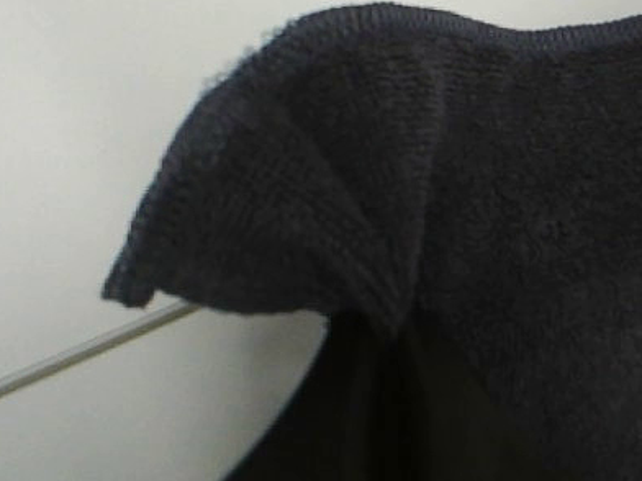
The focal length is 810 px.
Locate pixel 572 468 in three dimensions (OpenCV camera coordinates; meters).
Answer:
(0.055, 0.050, 0.181)

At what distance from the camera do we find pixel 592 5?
0.826 ft

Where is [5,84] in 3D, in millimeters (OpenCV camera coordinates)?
(-92, -46, 243)

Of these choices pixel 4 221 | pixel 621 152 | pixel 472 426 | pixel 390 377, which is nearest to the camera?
pixel 472 426

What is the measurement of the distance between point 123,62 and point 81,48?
0.015 m

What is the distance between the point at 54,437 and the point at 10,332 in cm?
3.0

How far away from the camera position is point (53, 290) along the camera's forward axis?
0.703 ft

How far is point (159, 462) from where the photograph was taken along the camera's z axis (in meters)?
0.194

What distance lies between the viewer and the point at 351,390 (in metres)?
0.095

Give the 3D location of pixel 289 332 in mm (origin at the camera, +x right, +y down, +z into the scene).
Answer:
(-8, 23, 207)

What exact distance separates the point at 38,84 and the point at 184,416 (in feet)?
0.362

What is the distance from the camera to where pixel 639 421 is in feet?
0.599

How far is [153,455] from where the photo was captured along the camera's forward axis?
19.5 cm

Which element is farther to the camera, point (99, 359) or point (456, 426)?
point (99, 359)

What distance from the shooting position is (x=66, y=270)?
217 millimetres

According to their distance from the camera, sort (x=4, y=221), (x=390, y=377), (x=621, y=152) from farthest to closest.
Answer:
(x=4, y=221)
(x=621, y=152)
(x=390, y=377)

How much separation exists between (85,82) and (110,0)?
0.032 m

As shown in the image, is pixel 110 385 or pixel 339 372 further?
pixel 110 385

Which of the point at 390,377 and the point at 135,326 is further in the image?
the point at 135,326

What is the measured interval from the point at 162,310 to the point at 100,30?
0.315 feet

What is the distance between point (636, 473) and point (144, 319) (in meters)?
0.121

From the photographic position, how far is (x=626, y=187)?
18.6cm

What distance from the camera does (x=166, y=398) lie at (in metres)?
0.200
